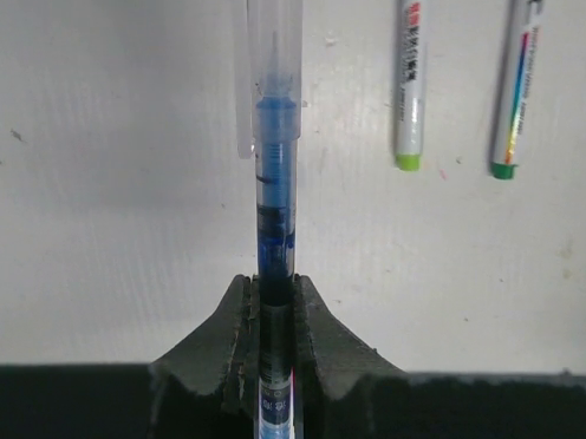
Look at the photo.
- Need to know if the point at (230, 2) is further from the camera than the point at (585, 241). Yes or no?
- No
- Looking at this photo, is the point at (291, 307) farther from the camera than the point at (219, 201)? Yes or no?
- No
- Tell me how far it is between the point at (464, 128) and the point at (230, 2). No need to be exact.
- 0.12 meters
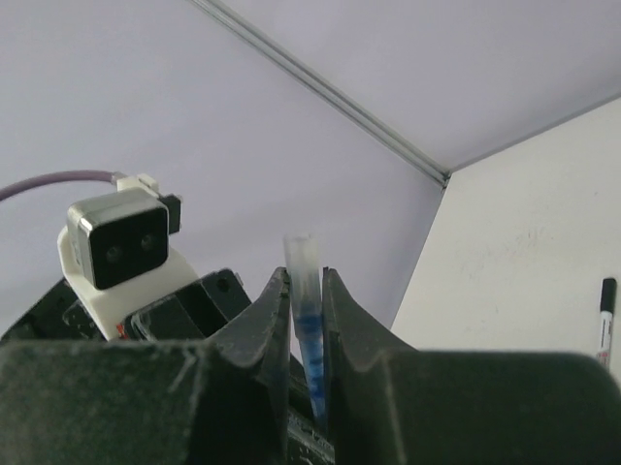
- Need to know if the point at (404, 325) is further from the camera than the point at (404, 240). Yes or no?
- No
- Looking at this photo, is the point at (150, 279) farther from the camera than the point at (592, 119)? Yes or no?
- No
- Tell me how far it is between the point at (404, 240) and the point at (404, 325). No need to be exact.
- 0.27 meters
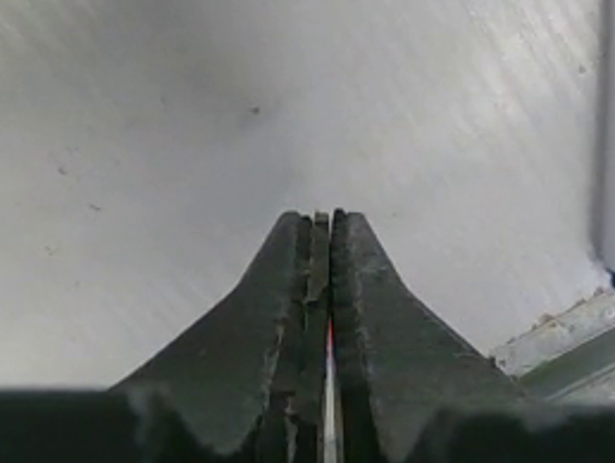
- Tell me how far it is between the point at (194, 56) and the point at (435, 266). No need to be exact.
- 0.06 meters
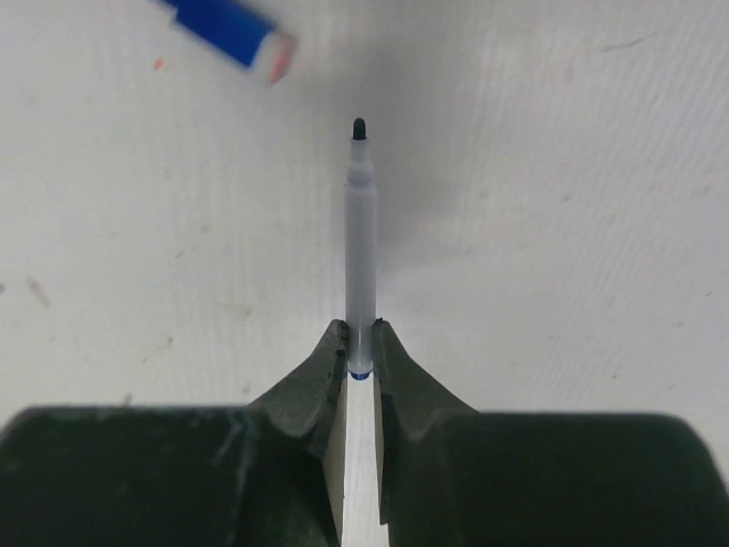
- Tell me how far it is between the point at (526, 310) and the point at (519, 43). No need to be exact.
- 0.10 meters
